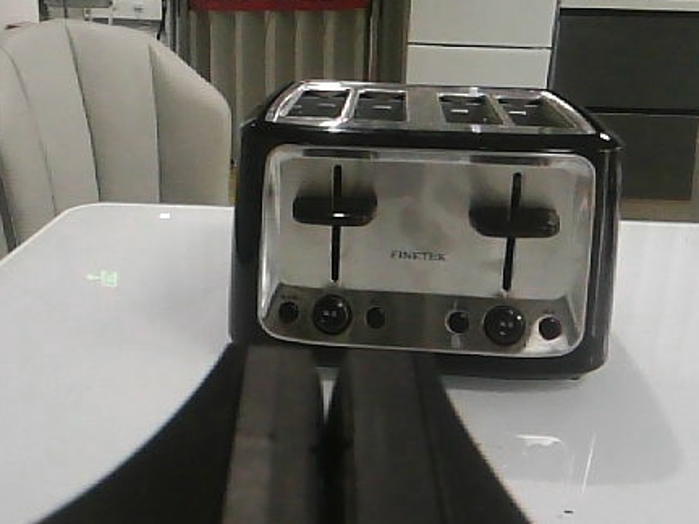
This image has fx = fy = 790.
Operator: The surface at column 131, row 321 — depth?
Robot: approximately 62.2 centimeters
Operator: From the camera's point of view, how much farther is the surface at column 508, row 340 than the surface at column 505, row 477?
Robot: approximately 7.5 centimeters
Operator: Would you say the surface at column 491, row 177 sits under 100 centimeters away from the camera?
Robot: yes
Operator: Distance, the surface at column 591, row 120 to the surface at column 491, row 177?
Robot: approximately 10.2 centimeters
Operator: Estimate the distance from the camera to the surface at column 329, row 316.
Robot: approximately 53.1 centimeters
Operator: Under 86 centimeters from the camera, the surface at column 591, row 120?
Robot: yes
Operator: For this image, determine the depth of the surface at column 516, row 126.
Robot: approximately 53.4 centimeters
